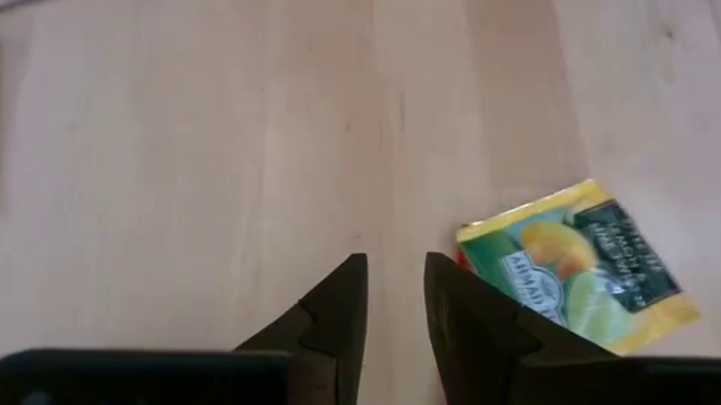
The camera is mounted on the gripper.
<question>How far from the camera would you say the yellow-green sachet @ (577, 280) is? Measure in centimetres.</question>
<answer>15.4</answer>
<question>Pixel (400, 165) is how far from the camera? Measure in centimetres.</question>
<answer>16.7</answer>
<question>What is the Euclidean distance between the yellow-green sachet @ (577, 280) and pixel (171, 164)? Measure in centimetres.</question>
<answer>16.0</answer>
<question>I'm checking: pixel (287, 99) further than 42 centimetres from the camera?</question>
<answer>no</answer>
